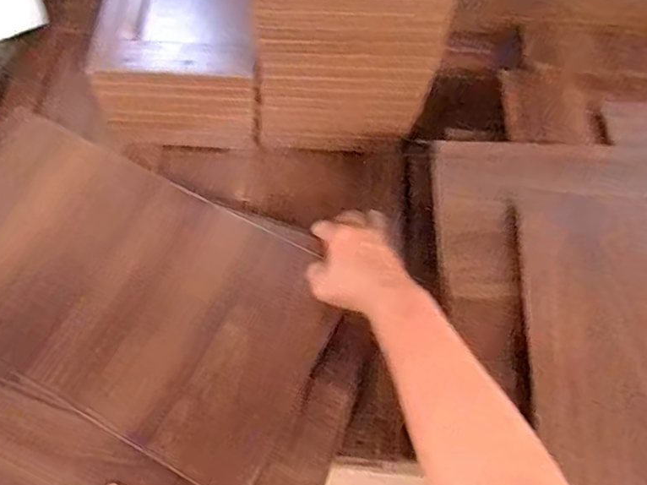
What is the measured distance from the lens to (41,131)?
56.9 cm

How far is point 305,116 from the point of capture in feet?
1.850

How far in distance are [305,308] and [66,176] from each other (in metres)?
0.302

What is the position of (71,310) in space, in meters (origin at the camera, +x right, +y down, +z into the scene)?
(-0.250, 0.067, 0.501)

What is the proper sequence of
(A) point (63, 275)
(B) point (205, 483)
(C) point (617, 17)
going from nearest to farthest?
1. (B) point (205, 483)
2. (A) point (63, 275)
3. (C) point (617, 17)

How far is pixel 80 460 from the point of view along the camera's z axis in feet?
1.512

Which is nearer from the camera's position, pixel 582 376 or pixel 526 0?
pixel 582 376

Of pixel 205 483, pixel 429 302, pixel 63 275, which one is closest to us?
pixel 429 302

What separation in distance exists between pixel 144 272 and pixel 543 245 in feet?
1.240

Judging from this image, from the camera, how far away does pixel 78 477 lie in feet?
1.494

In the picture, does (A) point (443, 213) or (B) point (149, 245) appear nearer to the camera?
(A) point (443, 213)

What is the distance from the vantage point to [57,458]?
1.519 ft

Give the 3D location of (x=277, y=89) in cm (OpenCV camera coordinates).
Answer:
(-4.8, -15.5, 52.9)

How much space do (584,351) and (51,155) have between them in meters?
0.555

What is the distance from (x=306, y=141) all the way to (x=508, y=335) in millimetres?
308

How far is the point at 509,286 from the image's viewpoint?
1.417 feet

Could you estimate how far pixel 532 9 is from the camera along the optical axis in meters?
0.681

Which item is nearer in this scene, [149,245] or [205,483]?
[205,483]

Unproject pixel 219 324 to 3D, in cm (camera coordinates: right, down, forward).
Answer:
(-10.3, 8.0, 50.6)

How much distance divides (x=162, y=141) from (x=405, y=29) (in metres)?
0.316

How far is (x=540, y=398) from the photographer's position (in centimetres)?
39.3

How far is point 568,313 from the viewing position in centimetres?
41.8

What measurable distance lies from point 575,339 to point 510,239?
0.306 feet
